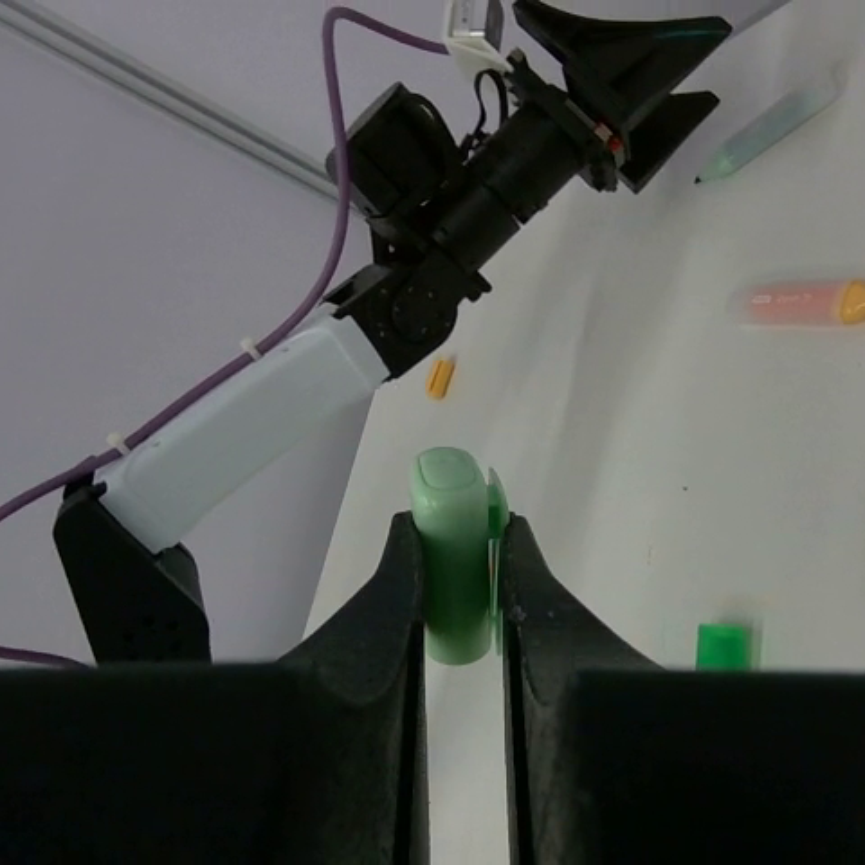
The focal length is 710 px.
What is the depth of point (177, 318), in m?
0.835
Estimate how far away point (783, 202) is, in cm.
43.3
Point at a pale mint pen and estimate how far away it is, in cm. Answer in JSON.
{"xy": [817, 94], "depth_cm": 43.4}
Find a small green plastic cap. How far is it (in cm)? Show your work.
Location: (725, 649)
Endpoints: (698, 647), (752, 647)
Size in the image = 752 - 698 = 54 px
Real size ~ 2.6 cm
Distance = focal length * real size / size in the image = 710 * 2.6 / 54 = 34.2 cm
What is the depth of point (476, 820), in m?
0.477
